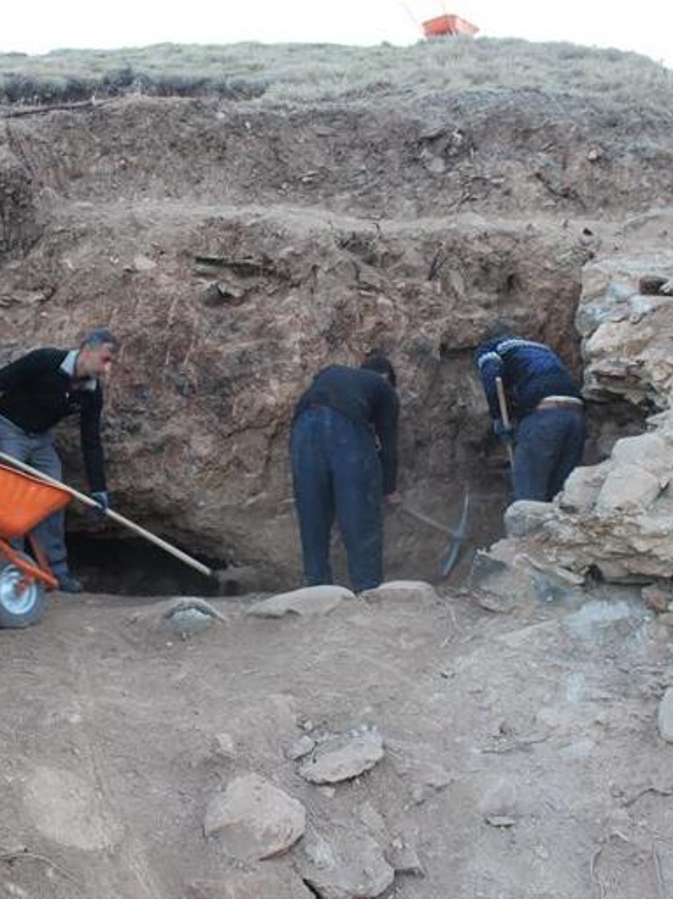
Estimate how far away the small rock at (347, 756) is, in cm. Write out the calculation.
Edge pixels: (299, 775), (384, 742)
Physical span: about 33.9 cm
Span in pixels = sqrt((384 - 299)^2 + (775 - 742)^2) = 91 px
Focal length: about 1160 px
Depth = focal length * physical span / span in pixels = 1160 * 33.9 / 91 = 432.1 cm
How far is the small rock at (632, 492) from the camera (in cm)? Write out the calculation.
Edge pixels: (599, 489), (661, 489)
Physical span: about 28.3 cm
Span in pixels = 661 - 599 = 62 px
Depth = focal length * physical span / span in pixels = 1160 * 28.3 / 62 = 529.5 cm
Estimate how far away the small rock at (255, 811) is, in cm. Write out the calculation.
Edge pixels: (212, 794), (293, 847)
Physical span: about 33.0 cm
Span in pixels = sqrt((293 - 212)^2 + (847 - 794)^2) = 97 px
Depth = focal length * physical span / span in pixels = 1160 * 33.0 / 97 = 394.6 cm
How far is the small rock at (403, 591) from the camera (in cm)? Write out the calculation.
Edge pixels: (359, 594), (437, 594)
Physical span: about 37.5 cm
Span in pixels = 437 - 359 = 78 px
Depth = focal length * physical span / span in pixels = 1160 * 37.5 / 78 = 557.7 cm
